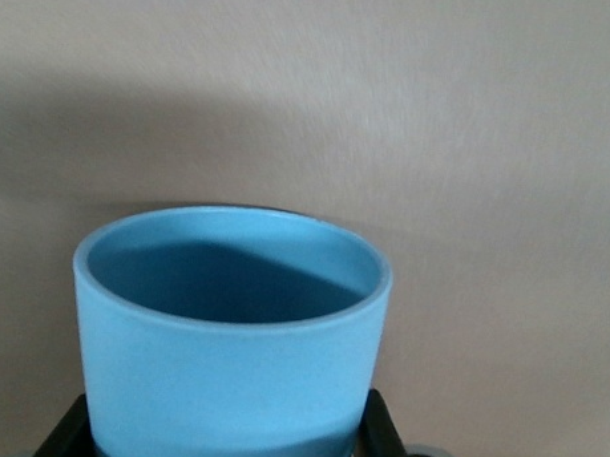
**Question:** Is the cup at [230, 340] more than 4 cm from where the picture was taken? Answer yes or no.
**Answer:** Yes

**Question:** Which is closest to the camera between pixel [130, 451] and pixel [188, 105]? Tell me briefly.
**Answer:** Should be pixel [130, 451].

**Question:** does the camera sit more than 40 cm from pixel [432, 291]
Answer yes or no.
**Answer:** No

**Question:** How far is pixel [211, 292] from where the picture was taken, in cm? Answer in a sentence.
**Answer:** I'd estimate 16.8 cm.

